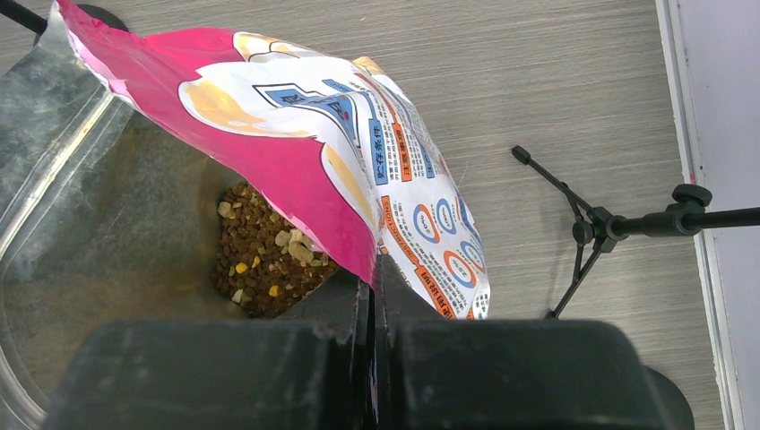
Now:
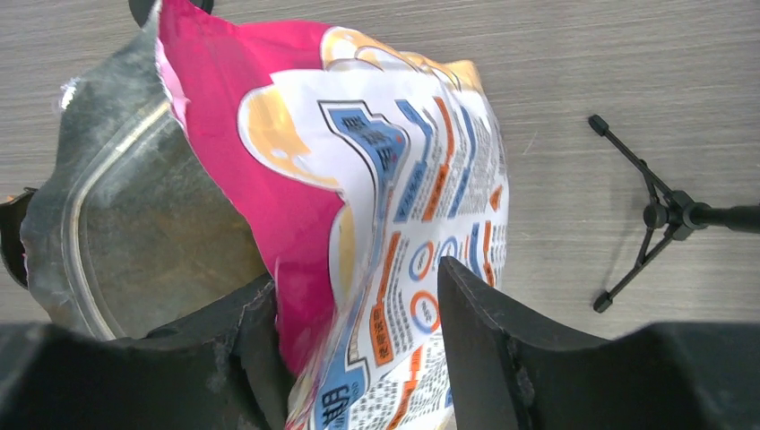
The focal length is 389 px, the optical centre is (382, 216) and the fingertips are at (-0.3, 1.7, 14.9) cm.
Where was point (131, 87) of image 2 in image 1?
[38, 111]
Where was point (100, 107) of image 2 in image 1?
[3, 142]
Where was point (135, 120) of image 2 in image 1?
[49, 155]
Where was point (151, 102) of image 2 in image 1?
[65, 129]
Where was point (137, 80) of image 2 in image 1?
[46, 100]
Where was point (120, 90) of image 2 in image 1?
[25, 117]
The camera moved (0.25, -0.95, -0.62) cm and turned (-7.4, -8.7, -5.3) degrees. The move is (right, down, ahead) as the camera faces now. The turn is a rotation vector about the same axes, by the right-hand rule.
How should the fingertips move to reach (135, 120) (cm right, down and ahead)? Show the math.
In image 1: (49, 155)
Lens distortion: small
Without the rotation = (49, 155) rotated by (7.4, 8.7, 5.3) degrees = (140, 86)
Shift in y = 86 - 120 = -34 px
Pixels from centre = 86 - 216 = -130 px
Depth = (focal length * move down - pixels from centre * move ahead) / shift = (389 * (-0.95) - (-130) * (-0.62)) / (-34) = (-369.55 - 80.6) / (-34) = -450.15 / (-34) = 13.2 cm
Right of the camera = (x - centre x) * depth / focal length = (135 - 382) * 13.2 / 389 = -8.4 cm
Down from the camera = (y - centre y) * depth / focal length = (120 - 216) * 13.2 / 389 = -3.3 cm
From the fingertips = (right, down, depth) - fingertips = (-8.4, -3.3, 13.2) - (-0.3, 1.7, 14.9) = (-8.1, -5.0, -1.7) cm
Between the fingers? no
